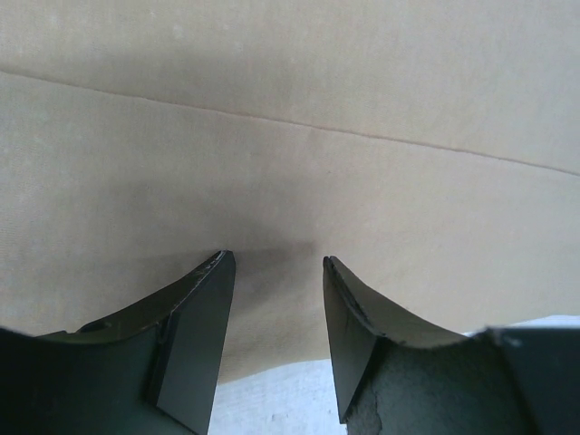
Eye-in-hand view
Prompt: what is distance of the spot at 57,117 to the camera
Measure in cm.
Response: 11.4 cm

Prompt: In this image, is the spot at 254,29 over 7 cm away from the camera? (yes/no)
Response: yes

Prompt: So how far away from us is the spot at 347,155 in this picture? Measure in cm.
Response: 16.2 cm

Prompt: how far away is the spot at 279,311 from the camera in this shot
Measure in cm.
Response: 17.1 cm

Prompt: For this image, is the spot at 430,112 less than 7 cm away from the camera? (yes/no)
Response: no

